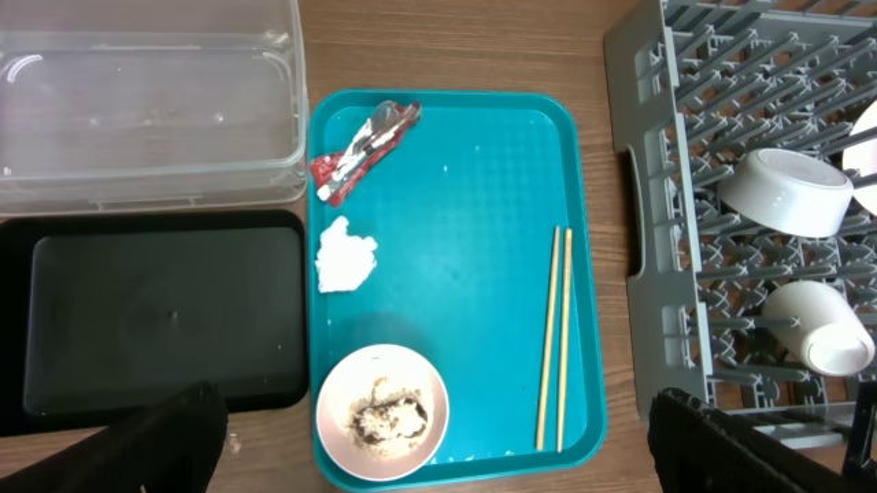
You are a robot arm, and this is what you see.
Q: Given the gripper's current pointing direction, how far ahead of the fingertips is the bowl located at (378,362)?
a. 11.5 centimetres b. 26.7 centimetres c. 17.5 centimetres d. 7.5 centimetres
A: b
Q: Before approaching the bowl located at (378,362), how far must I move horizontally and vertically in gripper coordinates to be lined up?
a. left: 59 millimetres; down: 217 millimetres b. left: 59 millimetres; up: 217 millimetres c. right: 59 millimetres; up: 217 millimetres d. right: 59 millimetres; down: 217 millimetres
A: a
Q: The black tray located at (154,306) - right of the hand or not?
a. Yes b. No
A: b
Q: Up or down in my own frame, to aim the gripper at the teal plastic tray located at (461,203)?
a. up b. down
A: b
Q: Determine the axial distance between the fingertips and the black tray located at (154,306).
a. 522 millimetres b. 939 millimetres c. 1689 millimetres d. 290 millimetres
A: d
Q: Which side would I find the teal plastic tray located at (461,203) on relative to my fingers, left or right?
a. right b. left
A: a
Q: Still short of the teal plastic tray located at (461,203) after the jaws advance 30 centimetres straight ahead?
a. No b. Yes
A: b
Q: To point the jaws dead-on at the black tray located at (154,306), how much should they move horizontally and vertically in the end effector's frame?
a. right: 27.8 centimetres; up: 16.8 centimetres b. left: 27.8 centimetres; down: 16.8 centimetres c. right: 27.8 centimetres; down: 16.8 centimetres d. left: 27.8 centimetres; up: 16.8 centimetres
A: b
